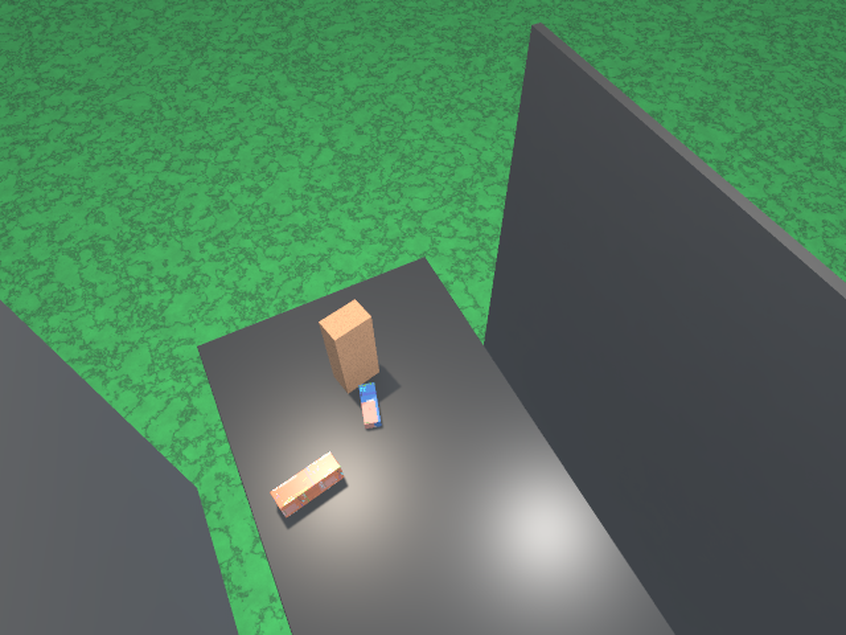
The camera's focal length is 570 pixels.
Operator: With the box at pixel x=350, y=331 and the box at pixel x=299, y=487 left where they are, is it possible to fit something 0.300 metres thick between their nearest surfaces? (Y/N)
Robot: N
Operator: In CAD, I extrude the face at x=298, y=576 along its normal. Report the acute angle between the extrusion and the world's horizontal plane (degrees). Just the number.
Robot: 90
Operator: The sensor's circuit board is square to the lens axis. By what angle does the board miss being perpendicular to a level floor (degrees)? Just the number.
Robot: 56
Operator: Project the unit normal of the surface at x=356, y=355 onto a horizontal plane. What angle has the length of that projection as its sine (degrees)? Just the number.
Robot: 90
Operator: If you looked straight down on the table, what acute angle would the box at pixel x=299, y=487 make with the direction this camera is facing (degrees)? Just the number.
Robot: 54
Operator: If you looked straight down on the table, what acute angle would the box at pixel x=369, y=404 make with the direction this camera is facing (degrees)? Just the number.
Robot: 10
